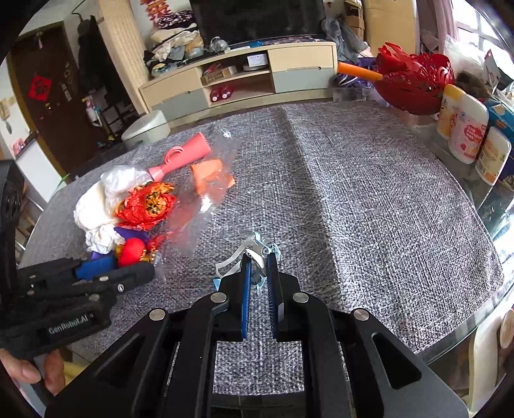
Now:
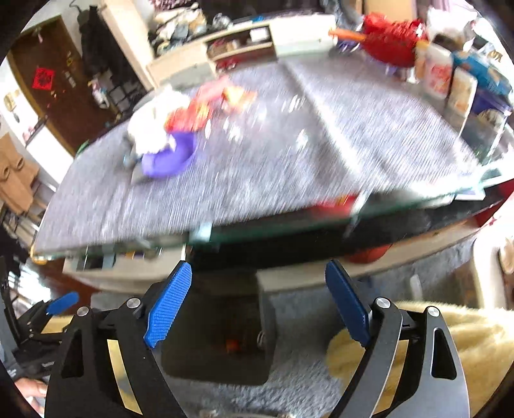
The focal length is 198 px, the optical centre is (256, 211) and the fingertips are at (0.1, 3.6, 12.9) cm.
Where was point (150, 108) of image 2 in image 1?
[99, 188]
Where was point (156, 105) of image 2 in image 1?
[106, 184]
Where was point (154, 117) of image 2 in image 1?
[103, 199]
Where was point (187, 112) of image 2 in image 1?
[140, 198]
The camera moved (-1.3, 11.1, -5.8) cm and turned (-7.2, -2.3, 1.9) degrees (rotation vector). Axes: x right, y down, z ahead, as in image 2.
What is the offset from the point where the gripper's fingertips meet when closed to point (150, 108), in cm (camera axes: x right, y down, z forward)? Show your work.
Same point in image 1: (99, 188)
Lens distortion: too large to triangulate
Estimated depth ≈ 23.2 cm
Right of the camera ≈ -15.6 cm
Down from the camera ≈ -15.1 cm
Offset = (right, down, depth) - fingertips = (-15.6, -15.1, 23.2) - (0.1, 3.6, 12.9) = (-15.7, -18.7, 10.3) cm
If I closed now, would that point be between the fingertips? no
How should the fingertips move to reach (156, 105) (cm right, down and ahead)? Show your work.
Same point in image 1: (106, 184)
Lens distortion: too large to triangulate
Estimated depth ≈ 23.1 cm
Right of the camera ≈ -14.5 cm
Down from the camera ≈ -15.3 cm
Offset = (right, down, depth) - fingertips = (-14.5, -15.3, 23.1) - (0.1, 3.6, 12.9) = (-14.6, -18.9, 10.2) cm
If I closed now, would that point be between the fingertips? no
